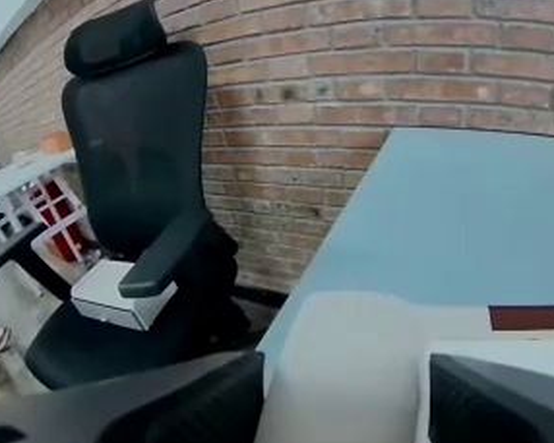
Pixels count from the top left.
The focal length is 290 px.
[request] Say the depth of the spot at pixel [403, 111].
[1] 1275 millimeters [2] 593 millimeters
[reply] 2
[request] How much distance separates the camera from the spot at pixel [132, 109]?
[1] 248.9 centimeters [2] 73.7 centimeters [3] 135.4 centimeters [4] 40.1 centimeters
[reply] 2
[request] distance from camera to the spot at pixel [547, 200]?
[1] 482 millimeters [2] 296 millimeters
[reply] 2
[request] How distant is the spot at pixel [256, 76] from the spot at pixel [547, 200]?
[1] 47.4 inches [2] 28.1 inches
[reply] 2
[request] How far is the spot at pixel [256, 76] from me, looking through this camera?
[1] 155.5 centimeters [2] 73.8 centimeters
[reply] 2
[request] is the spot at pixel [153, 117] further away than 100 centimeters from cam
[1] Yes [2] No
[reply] 2
